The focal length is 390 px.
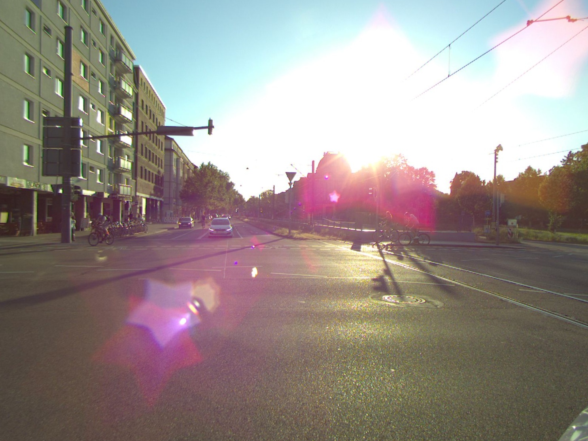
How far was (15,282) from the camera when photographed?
7.93 m

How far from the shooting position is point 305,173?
138ft

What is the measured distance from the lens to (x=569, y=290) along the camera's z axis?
340 inches

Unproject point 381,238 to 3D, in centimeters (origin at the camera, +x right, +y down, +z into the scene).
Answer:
(553, 109, 2513)

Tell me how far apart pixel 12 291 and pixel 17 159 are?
20.5m

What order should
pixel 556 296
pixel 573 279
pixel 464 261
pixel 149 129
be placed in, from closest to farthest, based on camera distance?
pixel 556 296 < pixel 573 279 < pixel 464 261 < pixel 149 129

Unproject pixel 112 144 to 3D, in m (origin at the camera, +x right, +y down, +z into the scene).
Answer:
(-19.47, -7.91, 41.42)

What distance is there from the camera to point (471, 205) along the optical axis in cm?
5495

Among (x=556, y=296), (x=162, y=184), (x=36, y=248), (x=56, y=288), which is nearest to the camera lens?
(x=56, y=288)

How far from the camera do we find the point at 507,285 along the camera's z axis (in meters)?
8.92

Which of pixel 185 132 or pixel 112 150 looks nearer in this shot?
pixel 185 132

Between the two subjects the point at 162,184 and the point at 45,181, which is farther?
the point at 162,184

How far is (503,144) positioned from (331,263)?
186 feet

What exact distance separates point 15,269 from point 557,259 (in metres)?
17.7

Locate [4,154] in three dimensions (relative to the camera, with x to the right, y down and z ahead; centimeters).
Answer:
(-1664, -366, 2188)

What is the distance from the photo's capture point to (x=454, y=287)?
8.60 m

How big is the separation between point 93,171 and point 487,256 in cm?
3394

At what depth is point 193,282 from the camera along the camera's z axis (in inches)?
327

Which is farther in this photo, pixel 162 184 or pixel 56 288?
pixel 162 184

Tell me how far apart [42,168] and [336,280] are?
2023cm

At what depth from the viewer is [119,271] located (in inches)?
380

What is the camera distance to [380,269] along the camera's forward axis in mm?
11219

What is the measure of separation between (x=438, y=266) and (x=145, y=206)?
52.3m
